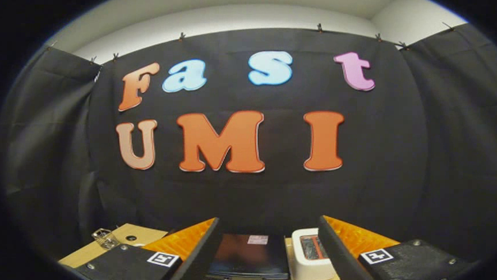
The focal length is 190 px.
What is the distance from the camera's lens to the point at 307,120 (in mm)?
733

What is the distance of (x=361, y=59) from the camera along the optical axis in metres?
0.73

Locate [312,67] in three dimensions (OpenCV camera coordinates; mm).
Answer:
(273, -376, 743)

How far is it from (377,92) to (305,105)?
14.66 inches

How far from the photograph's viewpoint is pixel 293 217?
0.72 metres

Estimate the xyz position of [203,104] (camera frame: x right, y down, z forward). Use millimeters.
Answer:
(-198, -176, 788)

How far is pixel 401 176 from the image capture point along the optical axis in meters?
0.67

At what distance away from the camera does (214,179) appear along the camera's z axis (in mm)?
771

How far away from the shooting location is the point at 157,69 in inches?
32.67

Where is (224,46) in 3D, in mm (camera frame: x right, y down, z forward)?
(-126, -509, 790)

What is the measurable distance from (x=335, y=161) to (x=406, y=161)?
0.40 m

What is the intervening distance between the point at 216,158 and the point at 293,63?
56.9 centimetres

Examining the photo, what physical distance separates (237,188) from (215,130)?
29.6cm

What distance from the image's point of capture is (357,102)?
28.16 inches

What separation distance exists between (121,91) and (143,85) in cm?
17.5

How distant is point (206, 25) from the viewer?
915mm

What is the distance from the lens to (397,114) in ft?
2.26

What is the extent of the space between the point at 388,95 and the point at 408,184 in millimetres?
515
